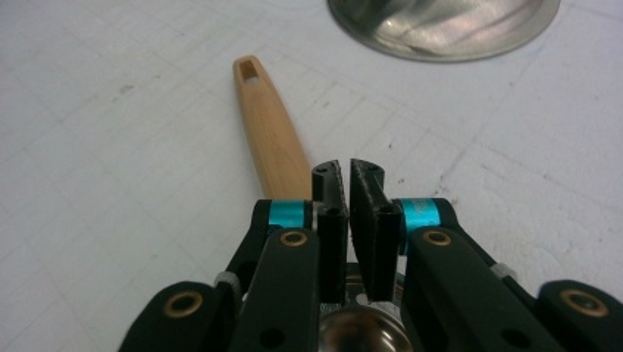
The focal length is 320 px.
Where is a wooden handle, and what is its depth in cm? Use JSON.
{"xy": [282, 166], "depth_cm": 12.8}
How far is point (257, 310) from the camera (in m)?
0.050
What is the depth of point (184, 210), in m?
0.150
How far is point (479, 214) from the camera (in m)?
0.134
